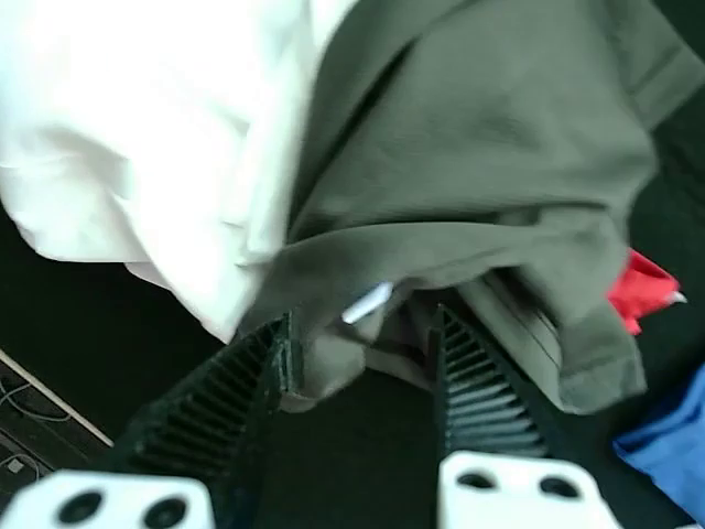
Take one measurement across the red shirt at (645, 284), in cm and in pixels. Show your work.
Real span: about 2.7 cm
Endpoints: (614, 307), (664, 271)
Span in the image = sqrt((664 - 614)^2 + (307 - 271)^2) = 62 px
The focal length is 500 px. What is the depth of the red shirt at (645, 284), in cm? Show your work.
Distance = focal length * real span / span in the image = 500 * 2.7 / 62 = 21.8 cm
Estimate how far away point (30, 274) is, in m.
0.294
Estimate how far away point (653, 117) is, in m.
0.228
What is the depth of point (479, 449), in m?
0.086
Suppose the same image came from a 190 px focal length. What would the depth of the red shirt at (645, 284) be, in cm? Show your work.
Distance = focal length * real span / span in the image = 190 * 2.7 / 62 = 8.3 cm
